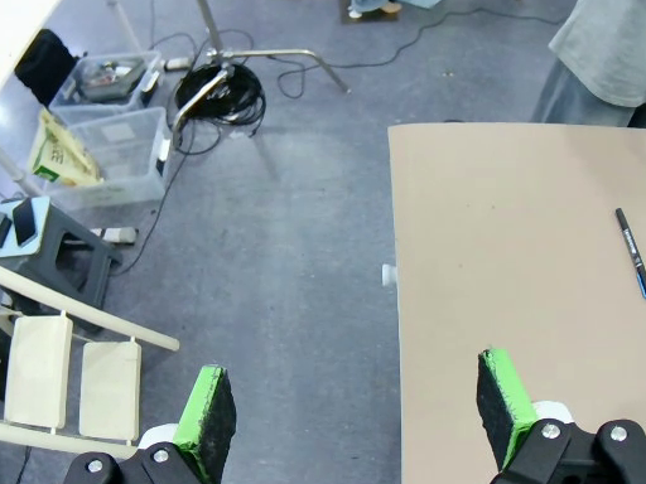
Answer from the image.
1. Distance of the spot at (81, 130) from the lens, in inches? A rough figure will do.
69
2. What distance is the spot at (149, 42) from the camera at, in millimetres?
2261
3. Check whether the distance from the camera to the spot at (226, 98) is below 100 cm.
Nope.
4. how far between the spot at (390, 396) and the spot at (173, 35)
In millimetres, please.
2119
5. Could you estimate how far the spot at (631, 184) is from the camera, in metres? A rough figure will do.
0.55
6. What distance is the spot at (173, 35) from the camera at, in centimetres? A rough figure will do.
225
